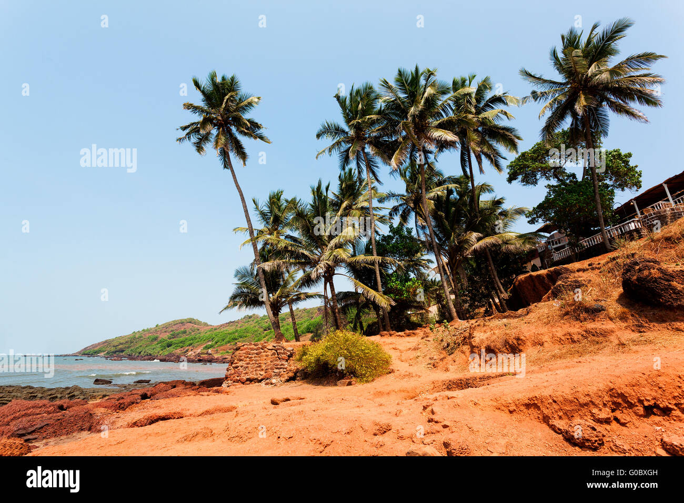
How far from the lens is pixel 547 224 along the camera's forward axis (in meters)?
25.2

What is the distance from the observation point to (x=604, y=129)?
65.9 ft

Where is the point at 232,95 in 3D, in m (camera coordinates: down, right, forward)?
(-9.93, -6.95, 20.47)

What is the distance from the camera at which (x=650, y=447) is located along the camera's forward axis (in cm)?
376

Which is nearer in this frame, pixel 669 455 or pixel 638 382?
pixel 669 455

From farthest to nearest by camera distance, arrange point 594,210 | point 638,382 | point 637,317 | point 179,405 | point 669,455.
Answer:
point 594,210, point 179,405, point 637,317, point 638,382, point 669,455

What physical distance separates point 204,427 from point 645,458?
716 centimetres

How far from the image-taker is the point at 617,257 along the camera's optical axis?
11.1m

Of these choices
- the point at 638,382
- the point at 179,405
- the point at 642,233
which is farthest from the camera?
the point at 642,233

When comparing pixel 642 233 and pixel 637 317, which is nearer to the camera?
pixel 637 317

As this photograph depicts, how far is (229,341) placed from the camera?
211ft

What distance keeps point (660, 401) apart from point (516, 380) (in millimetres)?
2496

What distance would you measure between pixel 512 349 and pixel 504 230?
1729cm

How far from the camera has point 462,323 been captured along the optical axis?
14.2 metres

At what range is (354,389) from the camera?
10.6 m

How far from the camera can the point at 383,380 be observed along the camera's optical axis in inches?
448

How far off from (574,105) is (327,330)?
68.6 ft

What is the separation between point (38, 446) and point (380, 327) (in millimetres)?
18737

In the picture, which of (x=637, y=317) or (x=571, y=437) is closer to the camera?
(x=571, y=437)

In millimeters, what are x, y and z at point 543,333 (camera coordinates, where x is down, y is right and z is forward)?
(2337, 5763, 9180)

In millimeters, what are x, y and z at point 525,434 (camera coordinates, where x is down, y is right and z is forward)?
(2567, 2581, 4512)

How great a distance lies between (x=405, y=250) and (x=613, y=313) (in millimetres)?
17216

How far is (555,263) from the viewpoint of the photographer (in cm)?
2395
